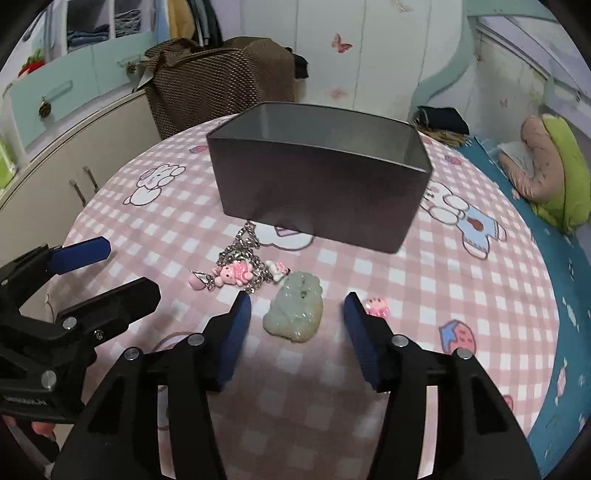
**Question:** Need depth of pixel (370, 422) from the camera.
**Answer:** 3.2 in

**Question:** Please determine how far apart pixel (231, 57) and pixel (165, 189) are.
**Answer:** 25.4 in

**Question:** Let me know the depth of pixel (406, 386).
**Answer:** 2.0 in

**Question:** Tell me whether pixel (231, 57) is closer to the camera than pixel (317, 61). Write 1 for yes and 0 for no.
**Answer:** 1

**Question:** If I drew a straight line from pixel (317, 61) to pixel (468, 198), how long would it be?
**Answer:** 53.4 in

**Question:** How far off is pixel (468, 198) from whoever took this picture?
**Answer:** 8.0 in

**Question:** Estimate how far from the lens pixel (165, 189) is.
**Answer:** 8.1 in

